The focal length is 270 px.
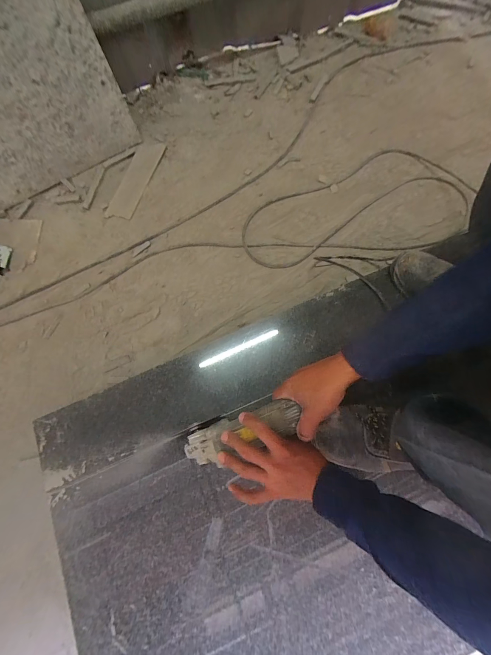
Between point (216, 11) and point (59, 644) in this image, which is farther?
point (216, 11)

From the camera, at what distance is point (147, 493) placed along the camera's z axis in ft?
1.659

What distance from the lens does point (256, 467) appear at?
1.364 ft

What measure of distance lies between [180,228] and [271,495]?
0.760 m

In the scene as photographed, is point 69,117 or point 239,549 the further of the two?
point 69,117

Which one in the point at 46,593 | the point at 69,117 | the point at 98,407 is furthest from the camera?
the point at 69,117

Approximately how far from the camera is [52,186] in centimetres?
90.3

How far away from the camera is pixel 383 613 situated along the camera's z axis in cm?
46.2

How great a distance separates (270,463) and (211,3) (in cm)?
127.9

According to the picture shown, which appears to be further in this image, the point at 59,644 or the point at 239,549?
the point at 59,644

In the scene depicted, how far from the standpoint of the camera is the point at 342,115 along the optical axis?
3.223 ft

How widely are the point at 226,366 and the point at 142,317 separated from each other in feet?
1.181

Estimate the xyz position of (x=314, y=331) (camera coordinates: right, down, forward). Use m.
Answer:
(0.147, 0.009, 0.584)

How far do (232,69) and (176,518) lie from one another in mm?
1397

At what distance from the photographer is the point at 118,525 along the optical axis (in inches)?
19.40

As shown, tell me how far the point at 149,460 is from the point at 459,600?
1.532ft

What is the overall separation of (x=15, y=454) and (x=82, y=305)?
1.365ft

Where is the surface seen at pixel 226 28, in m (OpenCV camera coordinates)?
(-0.066, -1.043, 0.953)

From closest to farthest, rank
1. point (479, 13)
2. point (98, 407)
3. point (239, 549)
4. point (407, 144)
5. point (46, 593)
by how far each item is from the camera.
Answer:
point (239, 549)
point (98, 407)
point (46, 593)
point (407, 144)
point (479, 13)

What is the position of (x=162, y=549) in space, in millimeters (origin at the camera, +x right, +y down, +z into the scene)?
(-146, 393, 483)

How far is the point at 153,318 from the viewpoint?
31.09 inches

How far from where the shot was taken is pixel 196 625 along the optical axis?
453 millimetres

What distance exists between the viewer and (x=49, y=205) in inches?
34.86
